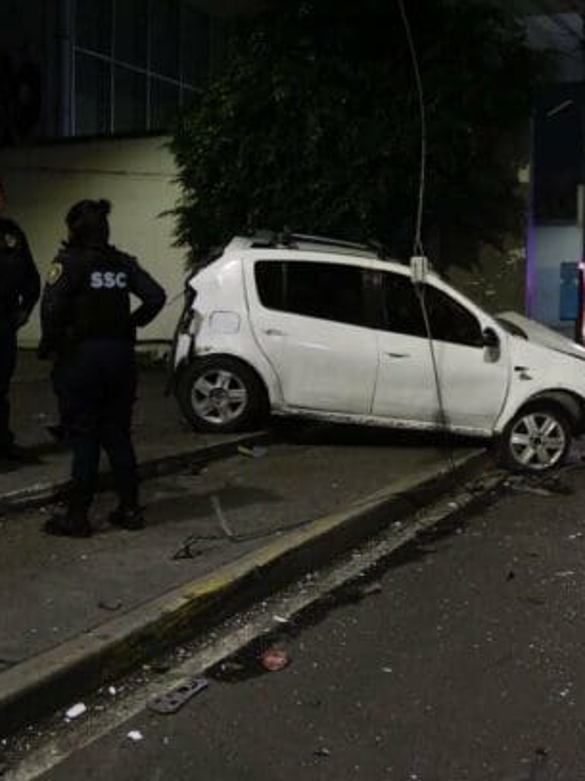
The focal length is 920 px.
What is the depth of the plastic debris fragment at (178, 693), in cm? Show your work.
Endpoints: (155, 713), (202, 677)
Physical size ≈ 22.8 cm
Apparent size = sqrt((202 - 155)^2 + (713 - 677)^2) = 59 px
Depth = focal length * physical size / apparent size = 920 * 22.8 / 59 = 355.5 cm
